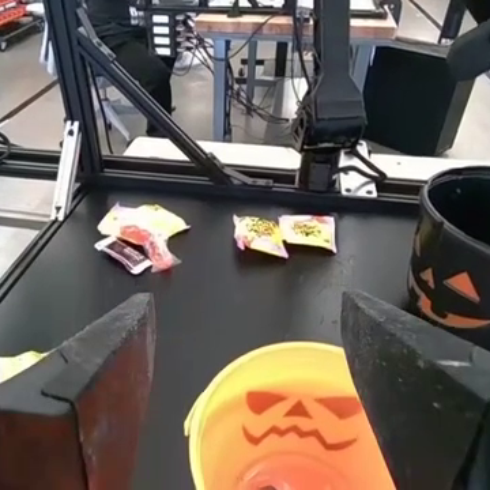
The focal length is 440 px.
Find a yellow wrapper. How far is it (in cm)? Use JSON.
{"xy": [308, 230], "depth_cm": 58.9}
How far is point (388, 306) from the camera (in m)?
0.094
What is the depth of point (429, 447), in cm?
7.2
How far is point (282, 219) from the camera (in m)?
0.609
